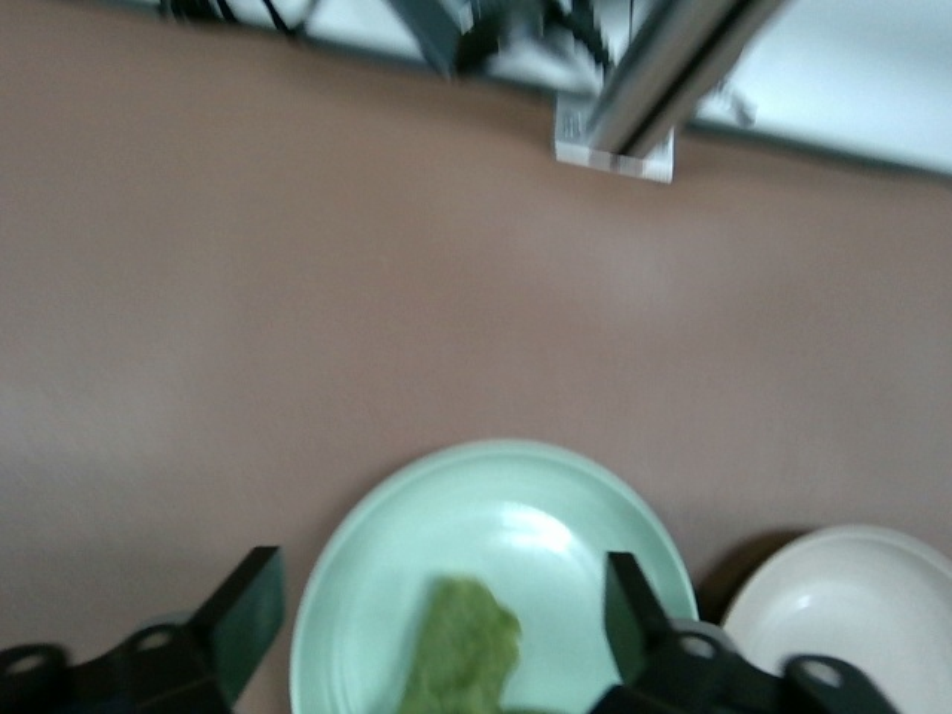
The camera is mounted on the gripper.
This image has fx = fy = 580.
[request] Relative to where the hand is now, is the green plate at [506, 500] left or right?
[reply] Right.
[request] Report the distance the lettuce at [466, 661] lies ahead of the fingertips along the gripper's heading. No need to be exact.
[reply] 9 centimeters.
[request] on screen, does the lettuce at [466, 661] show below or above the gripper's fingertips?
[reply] Below.
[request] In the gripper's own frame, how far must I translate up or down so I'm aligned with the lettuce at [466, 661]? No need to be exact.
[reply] Down 8 centimeters.
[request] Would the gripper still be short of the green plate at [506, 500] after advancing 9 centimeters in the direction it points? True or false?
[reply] True.
